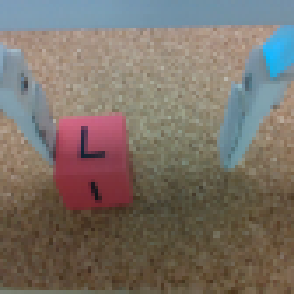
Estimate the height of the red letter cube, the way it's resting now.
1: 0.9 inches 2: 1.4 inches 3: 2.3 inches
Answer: 2
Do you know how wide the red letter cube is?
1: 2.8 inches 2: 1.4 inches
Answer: 2
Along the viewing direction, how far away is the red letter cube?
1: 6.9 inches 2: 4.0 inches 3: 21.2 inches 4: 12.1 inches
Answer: 1
